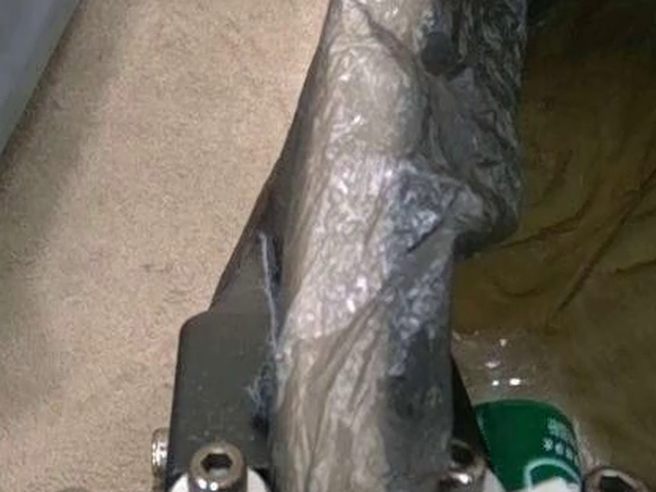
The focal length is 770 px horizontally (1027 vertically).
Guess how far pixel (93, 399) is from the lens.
55.8 cm
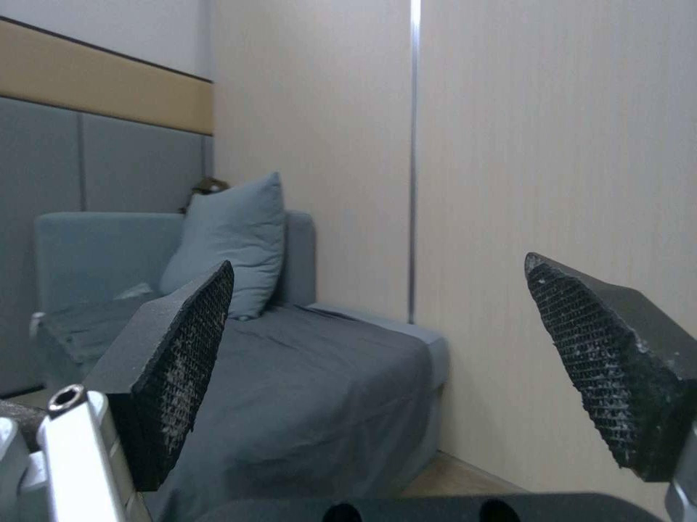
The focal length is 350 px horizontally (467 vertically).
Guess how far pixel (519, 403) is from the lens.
93.1 cm
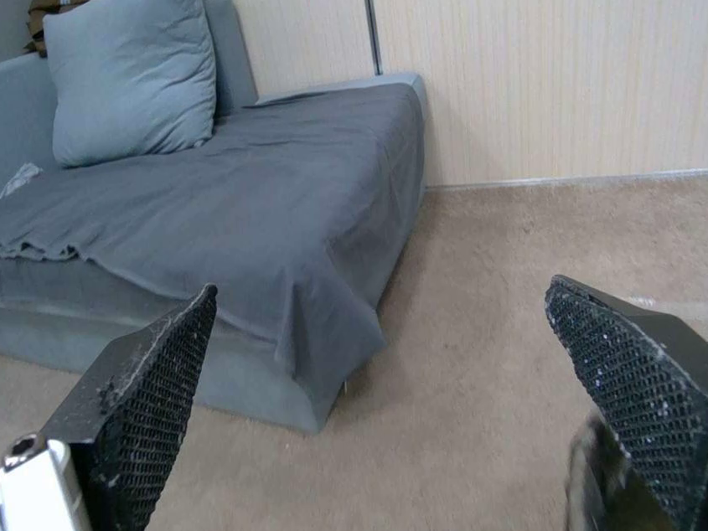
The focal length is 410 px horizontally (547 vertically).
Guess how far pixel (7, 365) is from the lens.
109.8 cm
